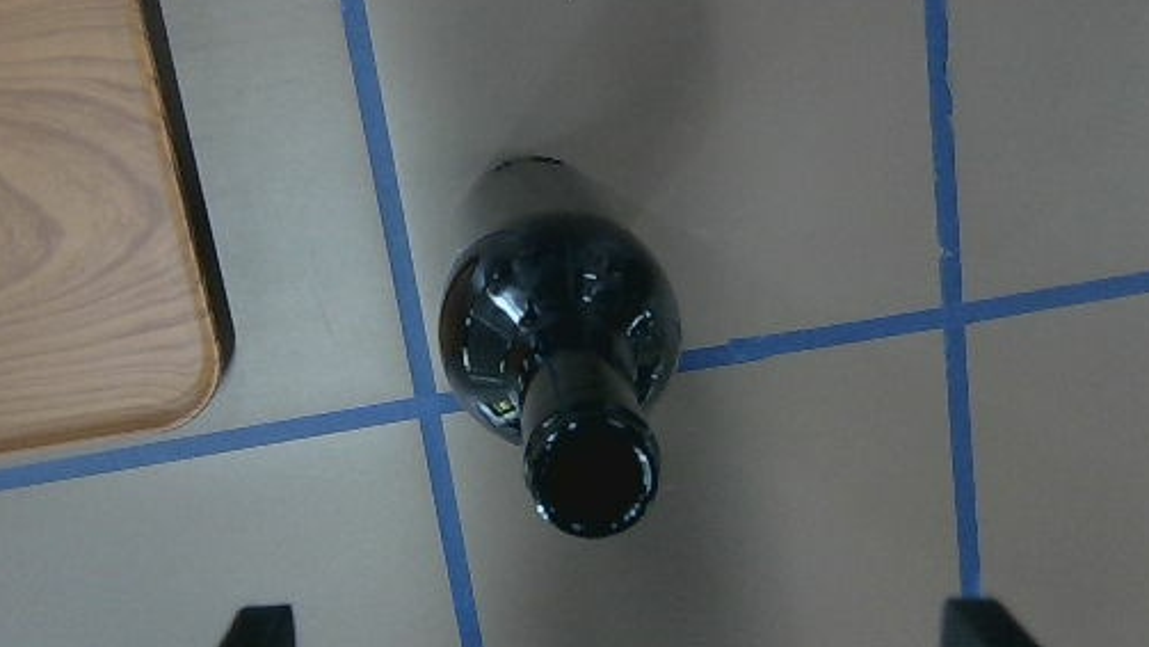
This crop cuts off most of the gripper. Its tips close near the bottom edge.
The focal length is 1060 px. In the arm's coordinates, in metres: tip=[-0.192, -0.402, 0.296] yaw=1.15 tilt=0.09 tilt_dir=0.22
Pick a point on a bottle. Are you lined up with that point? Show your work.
Bottle: at (560, 318)
Where the gripper would land: (574, 471)
Error right in the picture: about 0.003 m
Error up in the picture: about 0.013 m
Picture right, in the arm's axes = (cos(yaw), sin(yaw)) = (cos(1.15), sin(1.15)) = (0.408, 0.913)
Picture up, in the arm's axes = (-sin(yaw), cos(yaw)) = (-0.913, 0.408)
Move = error right * picture right + error up * picture up = 0.003 * (0.408, 0.913) + 0.013 * (-0.913, 0.408) = (-0.011, 0.008) m
New position = tip + move = (-0.192, -0.402) + (-0.011, 0.008) = (-0.203, -0.394) m
Distance to move = sqrt((-0.011)^2 + 0.008^2) = 0.014 m
Lined up (within 0.02 m)? 0.014 < 0.02, so yes
